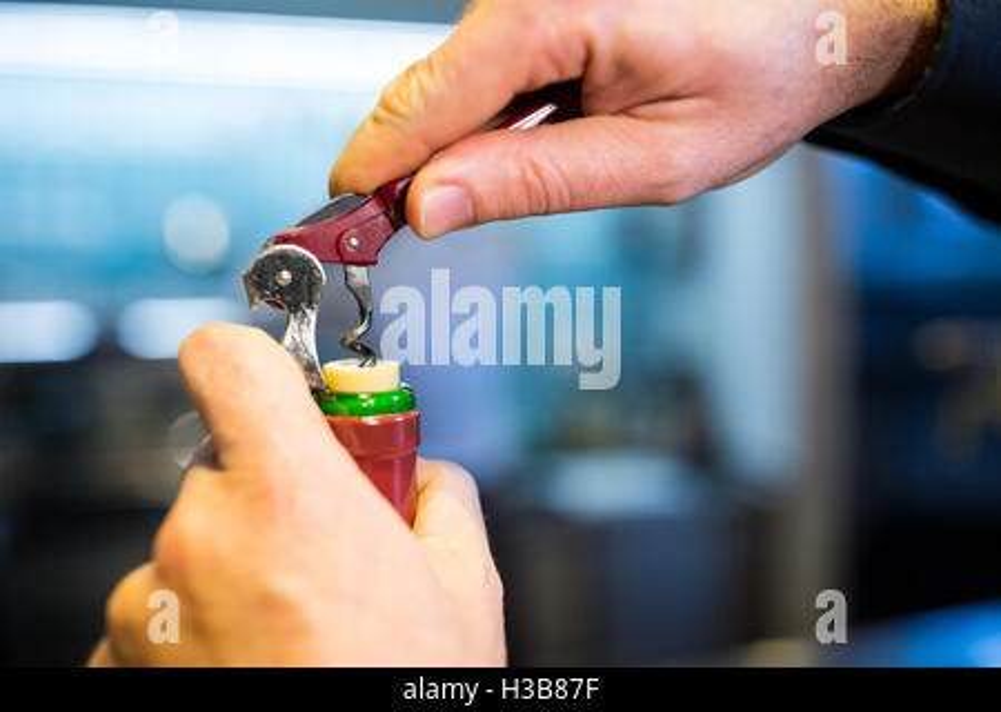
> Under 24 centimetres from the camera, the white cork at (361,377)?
No.
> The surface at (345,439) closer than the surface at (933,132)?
Yes.
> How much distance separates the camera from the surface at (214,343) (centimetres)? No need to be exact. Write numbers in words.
Thirty-six centimetres.
